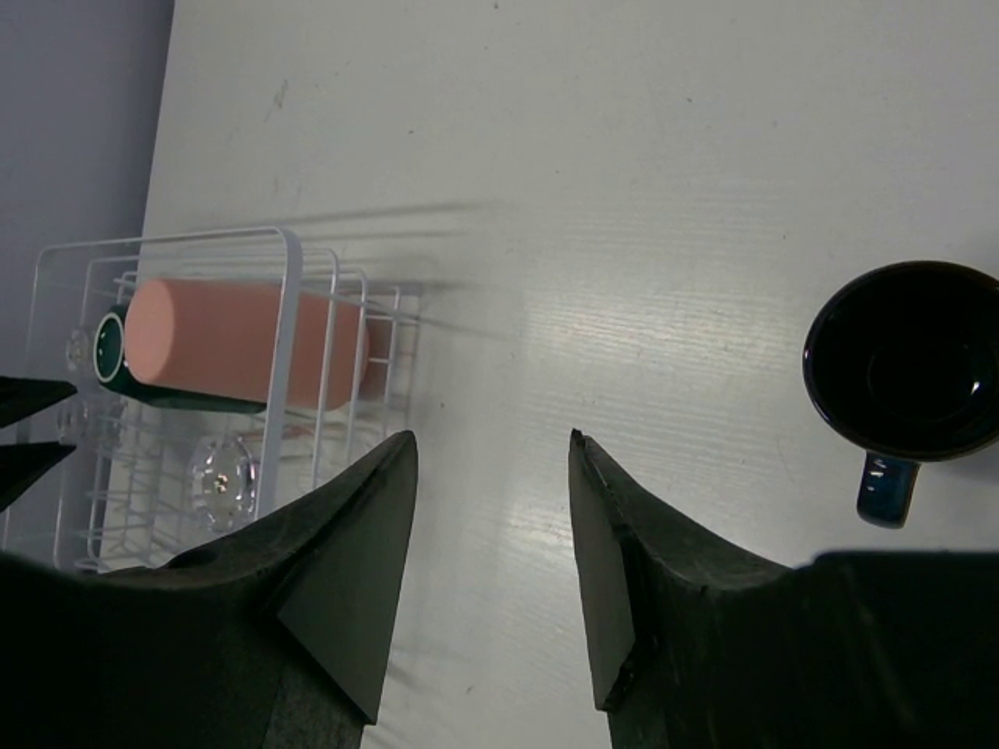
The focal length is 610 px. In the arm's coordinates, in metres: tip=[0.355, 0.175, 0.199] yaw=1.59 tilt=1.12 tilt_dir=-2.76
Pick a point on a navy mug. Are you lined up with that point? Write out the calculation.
Navy mug: pixel (903, 344)
Spot straight below the gripper: (733, 446)
Error right in the picture: about 0.075 m
Error up in the picture: about 0.041 m
Picture right, in the arm's axes = (cos(yaw), sin(yaw)) = (cos(1.59), sin(1.59)) = (-0.019, 1.000)
Picture up, in the arm's axes = (-sin(yaw), cos(yaw)) = (-1.000, -0.019)
Move = error right * picture right + error up * picture up = 0.075 * (-0.019, 1.000) + 0.041 * (-1.000, -0.019) = (-0.042, 0.074) m
Goal = tip + move = (0.355, 0.175) + (-0.042, 0.074) = (0.313, 0.249) m
Length of the move = sqrt((-0.042)^2 + 0.074^2) = 0.085 m
Lined up (within 0.02 m)? 0.085 >= 0.02, so no
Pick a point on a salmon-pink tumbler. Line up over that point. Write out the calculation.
Salmon-pink tumbler: pixel (199, 336)
Spot straight below the gripper: (733, 446)
Error right in the picture: about -0.244 m
Error up in the picture: about 0.061 m
Picture right, in the arm's axes = (cos(yaw), sin(yaw)) = (cos(1.59), sin(1.59)) = (-0.019, 1.000)
Picture up, in the arm's axes = (-sin(yaw), cos(yaw)) = (-1.000, -0.019)
Move = error right * picture right + error up * picture up = -0.244 * (-0.019, 1.000) + 0.061 * (-1.000, -0.019) = (-0.056, -0.245) m
Goal = tip + move = (0.355, 0.175) + (-0.056, -0.245) = (0.299, -0.070) m
Length of the move = sqrt((-0.056)^2 + (-0.245)^2) = 0.251 m
Lined up before the move (within 0.02 m)? 0.251 >= 0.02, so no
